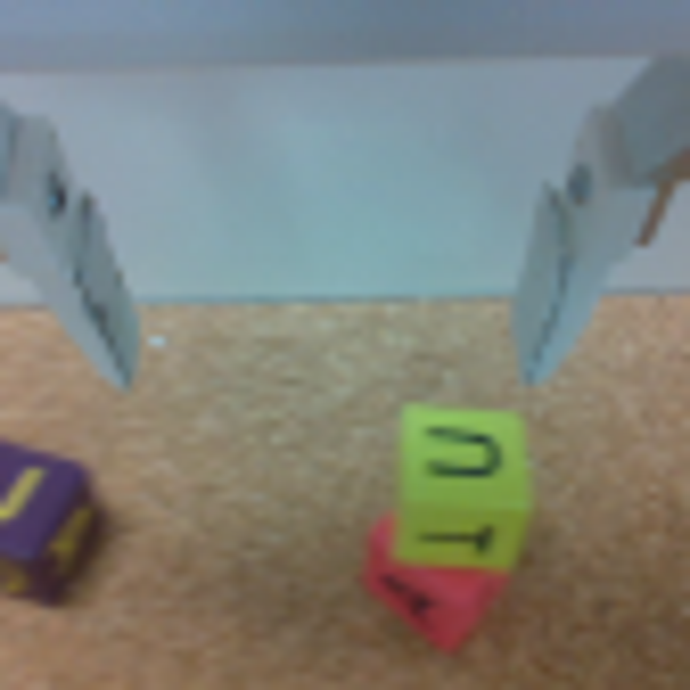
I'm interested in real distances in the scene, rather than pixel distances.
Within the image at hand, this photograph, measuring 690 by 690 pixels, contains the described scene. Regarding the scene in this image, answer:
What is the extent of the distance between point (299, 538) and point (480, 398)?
0.091 meters

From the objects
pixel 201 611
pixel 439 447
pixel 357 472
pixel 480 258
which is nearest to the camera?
pixel 439 447

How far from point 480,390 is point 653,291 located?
9.9 cm

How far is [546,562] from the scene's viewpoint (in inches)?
11.62

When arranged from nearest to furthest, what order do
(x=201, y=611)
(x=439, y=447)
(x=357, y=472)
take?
(x=439, y=447), (x=201, y=611), (x=357, y=472)

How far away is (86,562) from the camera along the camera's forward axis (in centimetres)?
29.2

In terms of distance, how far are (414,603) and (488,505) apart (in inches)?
2.24

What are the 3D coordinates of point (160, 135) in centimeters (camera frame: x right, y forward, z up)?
(-7.4, 33.5, 8.1)

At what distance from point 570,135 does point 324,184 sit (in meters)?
0.098

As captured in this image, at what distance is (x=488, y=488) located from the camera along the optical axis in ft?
0.768

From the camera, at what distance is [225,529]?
0.984 ft

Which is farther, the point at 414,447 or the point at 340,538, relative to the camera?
the point at 340,538

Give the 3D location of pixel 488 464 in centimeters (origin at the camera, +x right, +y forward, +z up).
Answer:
(3.8, 24.0, -3.3)

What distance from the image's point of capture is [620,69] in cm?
32.0

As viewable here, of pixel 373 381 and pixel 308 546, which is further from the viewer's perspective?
pixel 373 381

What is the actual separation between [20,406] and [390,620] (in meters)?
0.163

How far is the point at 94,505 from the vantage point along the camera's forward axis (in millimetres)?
297

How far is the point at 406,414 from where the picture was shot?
0.251m

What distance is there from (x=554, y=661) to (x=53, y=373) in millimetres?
214

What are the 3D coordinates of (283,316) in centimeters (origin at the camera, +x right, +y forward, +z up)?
(-3.0, 36.6, 1.3)

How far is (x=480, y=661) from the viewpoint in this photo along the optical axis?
273 millimetres

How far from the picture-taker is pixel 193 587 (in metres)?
0.286
